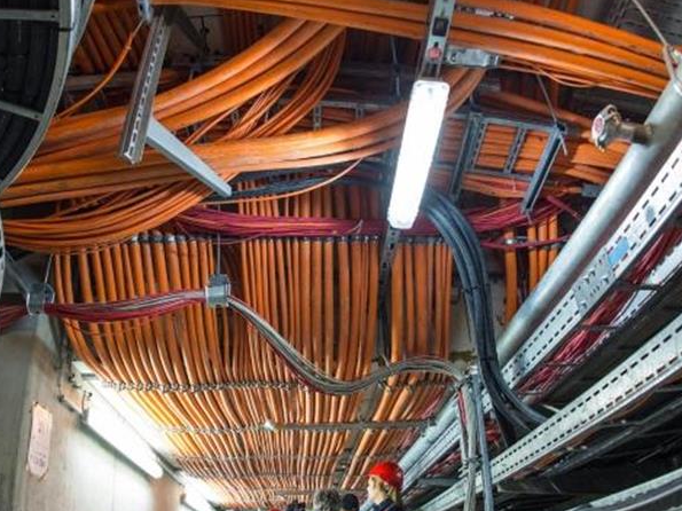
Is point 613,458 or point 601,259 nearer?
point 601,259

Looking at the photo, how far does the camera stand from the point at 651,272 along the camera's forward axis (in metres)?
2.05

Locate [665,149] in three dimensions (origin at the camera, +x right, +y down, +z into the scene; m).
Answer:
(0.69, -0.22, 1.82)

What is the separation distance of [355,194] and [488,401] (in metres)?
0.98

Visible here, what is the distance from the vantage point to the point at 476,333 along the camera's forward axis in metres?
2.93

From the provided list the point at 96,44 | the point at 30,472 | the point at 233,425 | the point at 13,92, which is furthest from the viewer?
the point at 233,425

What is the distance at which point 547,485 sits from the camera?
9.88 ft

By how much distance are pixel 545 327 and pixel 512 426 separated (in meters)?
0.53

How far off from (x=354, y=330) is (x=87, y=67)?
60.5 inches

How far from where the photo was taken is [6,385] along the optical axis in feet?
9.91

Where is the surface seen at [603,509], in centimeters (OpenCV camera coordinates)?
(62, 60, 192)

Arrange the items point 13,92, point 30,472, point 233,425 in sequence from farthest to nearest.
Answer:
point 233,425 > point 30,472 > point 13,92

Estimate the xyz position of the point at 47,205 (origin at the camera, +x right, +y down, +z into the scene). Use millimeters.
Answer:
(-1094, -186, 2926)

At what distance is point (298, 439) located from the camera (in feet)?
18.2

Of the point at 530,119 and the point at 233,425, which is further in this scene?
the point at 233,425

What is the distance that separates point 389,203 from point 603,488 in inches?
53.0

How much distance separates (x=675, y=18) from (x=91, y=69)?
1788 mm

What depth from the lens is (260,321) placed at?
10.2 feet

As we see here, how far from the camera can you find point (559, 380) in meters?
2.83

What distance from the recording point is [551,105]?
276 centimetres

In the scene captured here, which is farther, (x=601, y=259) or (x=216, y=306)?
(x=216, y=306)

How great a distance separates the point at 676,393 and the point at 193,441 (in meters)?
3.96

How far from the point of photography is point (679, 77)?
1744mm
